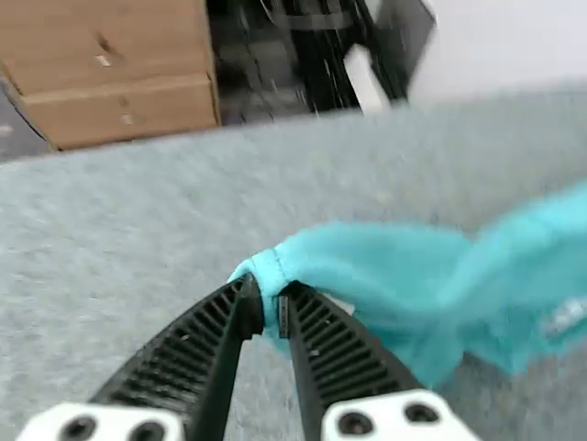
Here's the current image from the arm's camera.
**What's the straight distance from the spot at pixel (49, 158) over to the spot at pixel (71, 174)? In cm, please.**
3.8

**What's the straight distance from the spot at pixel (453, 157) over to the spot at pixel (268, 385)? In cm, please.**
30.1

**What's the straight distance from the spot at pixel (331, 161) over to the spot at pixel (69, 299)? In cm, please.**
28.6

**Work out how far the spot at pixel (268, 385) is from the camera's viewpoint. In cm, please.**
33.5

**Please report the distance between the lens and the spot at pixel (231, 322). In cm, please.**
10.6

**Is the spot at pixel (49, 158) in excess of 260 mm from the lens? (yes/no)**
Yes.

